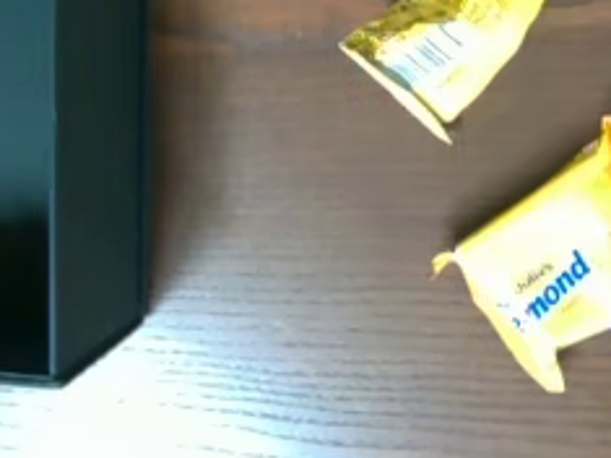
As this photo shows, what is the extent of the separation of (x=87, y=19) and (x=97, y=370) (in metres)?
0.144

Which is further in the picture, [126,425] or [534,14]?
[126,425]

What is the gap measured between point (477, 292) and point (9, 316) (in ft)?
0.588

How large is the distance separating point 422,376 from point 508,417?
33 millimetres

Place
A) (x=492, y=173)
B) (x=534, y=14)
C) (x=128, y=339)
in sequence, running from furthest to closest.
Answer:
(x=128, y=339)
(x=492, y=173)
(x=534, y=14)

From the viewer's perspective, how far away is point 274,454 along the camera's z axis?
0.328 metres

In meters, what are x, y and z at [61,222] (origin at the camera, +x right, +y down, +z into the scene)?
(-0.071, -0.002, 0.242)

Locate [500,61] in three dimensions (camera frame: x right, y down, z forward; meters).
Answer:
(0.064, -0.056, 0.281)

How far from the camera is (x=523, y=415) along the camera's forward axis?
12.38 inches

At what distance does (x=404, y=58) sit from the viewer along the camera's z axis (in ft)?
0.873

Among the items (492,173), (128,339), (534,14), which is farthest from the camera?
(128,339)

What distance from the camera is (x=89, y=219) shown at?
0.871ft

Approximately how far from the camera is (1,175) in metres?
0.324

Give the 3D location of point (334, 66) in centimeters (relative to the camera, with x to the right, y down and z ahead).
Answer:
(1.0, -5.9, 30.4)

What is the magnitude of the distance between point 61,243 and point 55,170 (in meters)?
0.021

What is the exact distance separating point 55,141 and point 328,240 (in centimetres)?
11.4

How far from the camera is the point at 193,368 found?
12.87 inches

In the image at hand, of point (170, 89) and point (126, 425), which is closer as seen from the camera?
point (170, 89)

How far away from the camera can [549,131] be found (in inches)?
11.77

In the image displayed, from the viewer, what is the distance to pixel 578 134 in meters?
0.298

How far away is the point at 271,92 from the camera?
0.308 meters

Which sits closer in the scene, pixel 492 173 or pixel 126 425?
pixel 492 173
